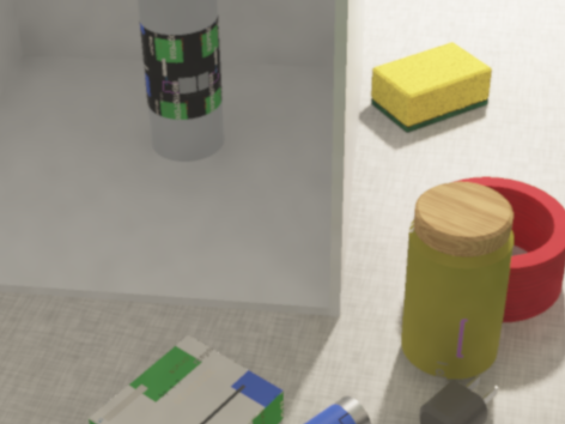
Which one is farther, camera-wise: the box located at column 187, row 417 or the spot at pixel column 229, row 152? The spot at pixel column 229, row 152.
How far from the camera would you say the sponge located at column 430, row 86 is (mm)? 915 millimetres.
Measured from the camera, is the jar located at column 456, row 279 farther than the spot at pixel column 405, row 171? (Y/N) N.
